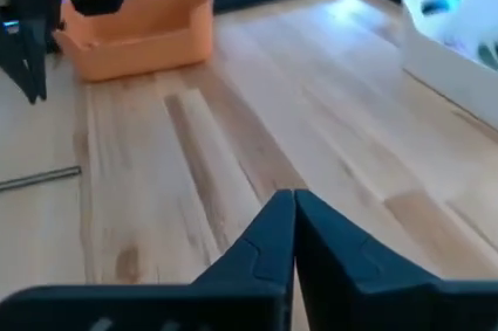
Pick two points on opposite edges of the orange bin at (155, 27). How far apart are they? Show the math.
Real size: about 18.8 cm
Opposite edges: (58, 43), (212, 15)
Size in pixels = sqrt((212 - 58)^2 + (43 - 15)^2) = 157 px
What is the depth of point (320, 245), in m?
0.07
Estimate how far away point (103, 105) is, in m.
0.45
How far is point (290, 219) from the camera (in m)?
0.08
